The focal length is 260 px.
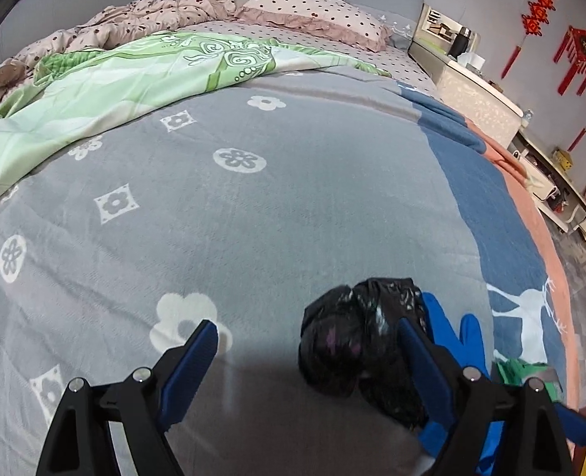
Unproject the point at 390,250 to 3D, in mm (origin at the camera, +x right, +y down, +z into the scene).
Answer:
(72, 8, 182)

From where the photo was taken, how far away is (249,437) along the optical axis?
100mm

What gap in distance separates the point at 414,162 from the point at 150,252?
273 mm

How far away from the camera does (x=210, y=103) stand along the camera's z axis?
27.5 centimetres

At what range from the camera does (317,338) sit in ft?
0.368

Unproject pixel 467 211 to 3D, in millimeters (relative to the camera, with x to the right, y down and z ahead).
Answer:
(183, -31, 225)

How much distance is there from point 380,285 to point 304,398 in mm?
75

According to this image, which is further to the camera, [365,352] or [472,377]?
[365,352]

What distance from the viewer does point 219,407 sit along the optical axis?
0.107 metres

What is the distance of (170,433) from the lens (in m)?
0.092

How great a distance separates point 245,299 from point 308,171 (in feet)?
0.414

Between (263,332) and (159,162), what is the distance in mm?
171

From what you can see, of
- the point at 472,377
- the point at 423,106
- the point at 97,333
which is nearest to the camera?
the point at 472,377

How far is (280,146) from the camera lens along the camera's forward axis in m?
0.235

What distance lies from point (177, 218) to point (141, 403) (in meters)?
0.134

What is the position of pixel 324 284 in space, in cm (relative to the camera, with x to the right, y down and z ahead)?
(2.0, 2.9, 15.8)

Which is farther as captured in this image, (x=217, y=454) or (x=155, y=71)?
(x=155, y=71)

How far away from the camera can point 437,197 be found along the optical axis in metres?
0.230

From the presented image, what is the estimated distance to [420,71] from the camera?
0.825m

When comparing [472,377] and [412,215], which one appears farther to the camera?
[412,215]

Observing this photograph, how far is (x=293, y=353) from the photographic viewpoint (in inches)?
5.14

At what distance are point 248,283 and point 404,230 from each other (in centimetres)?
13.1

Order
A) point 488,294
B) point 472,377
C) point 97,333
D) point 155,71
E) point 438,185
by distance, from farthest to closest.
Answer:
point 155,71
point 438,185
point 488,294
point 97,333
point 472,377
